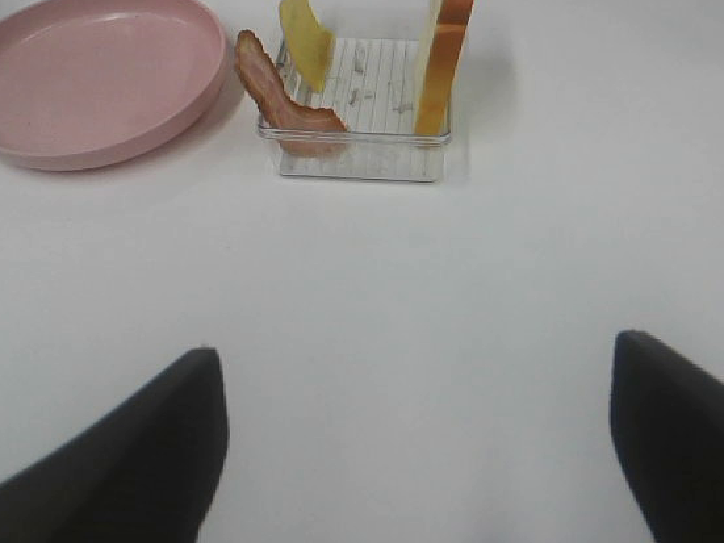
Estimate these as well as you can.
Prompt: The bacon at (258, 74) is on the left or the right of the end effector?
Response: In this image, the bacon at (258, 74) sits on the gripper's left.

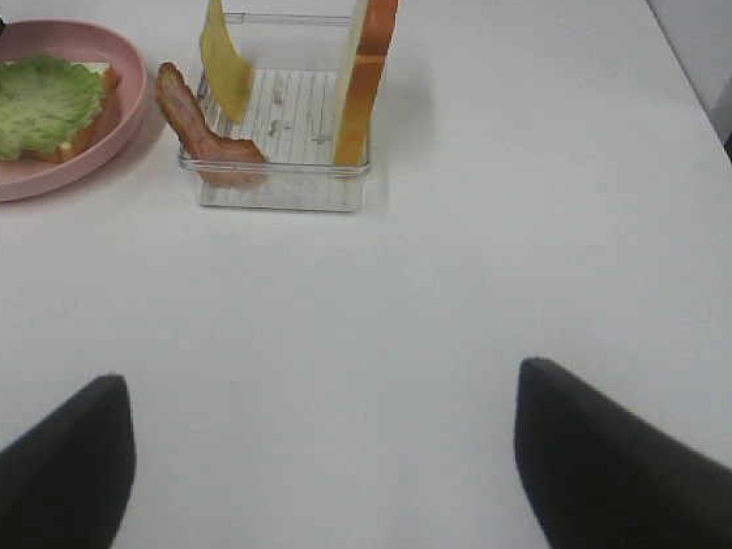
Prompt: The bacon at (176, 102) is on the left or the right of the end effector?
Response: In this image, the bacon at (176, 102) sits on the gripper's left.

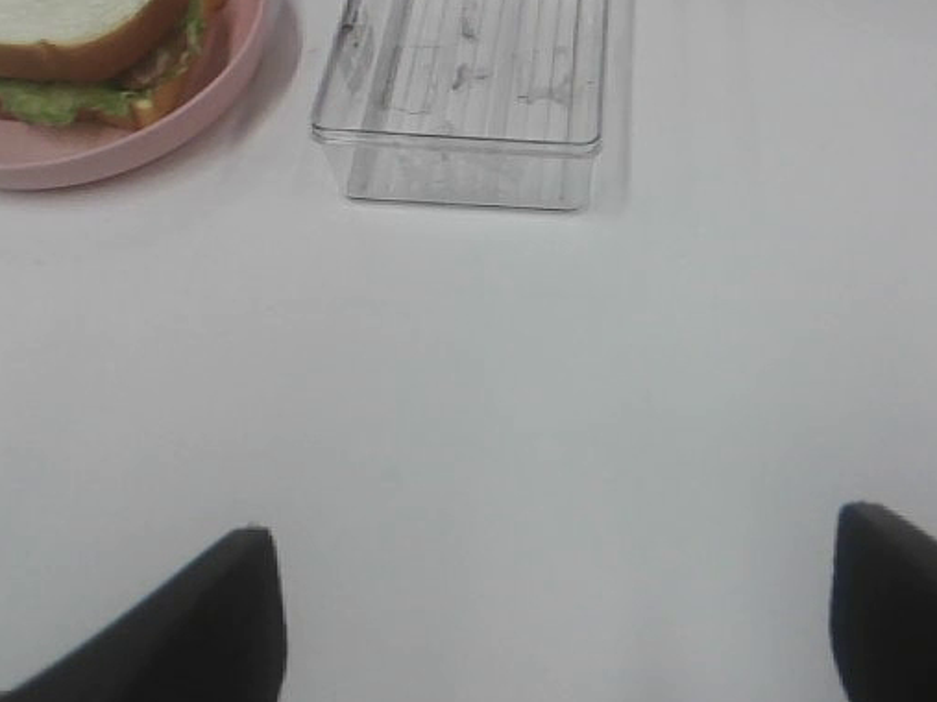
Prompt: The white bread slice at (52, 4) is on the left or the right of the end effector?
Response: In this image, the white bread slice at (52, 4) sits on the gripper's left.

